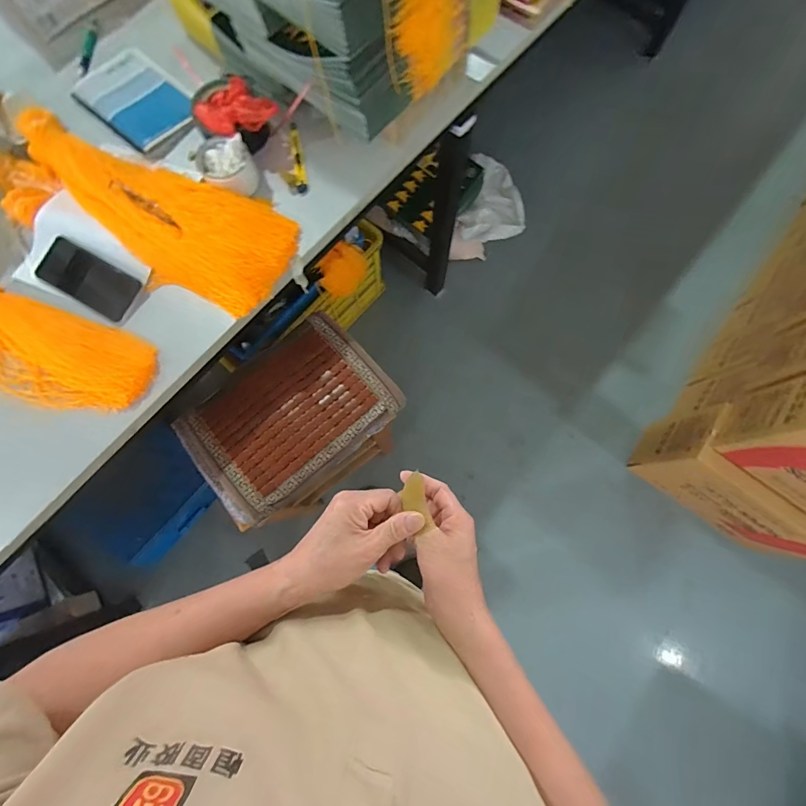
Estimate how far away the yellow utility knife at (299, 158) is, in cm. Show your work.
Edges: (291, 124), (303, 194)
Physical size parallel to the image plane ≈ 12.2 cm
Apparent size = √((303 − 291)² + (194 − 124)²) = 71 px
Focal length ≈ 410 px
Distance = focal length × physical size ÷ apparent size = 410 × 12.2 ÷ 71 = 70.5 cm
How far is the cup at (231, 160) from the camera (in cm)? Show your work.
Edges: (196, 164), (256, 164)
Physical size parallel to the image plane ≈ 9.6 cm
Apparent size = 256 − 196 = 60 px
Distance = focal length × physical size ÷ apparent size = 410 × 9.6 ÷ 60 = 65.6 cm
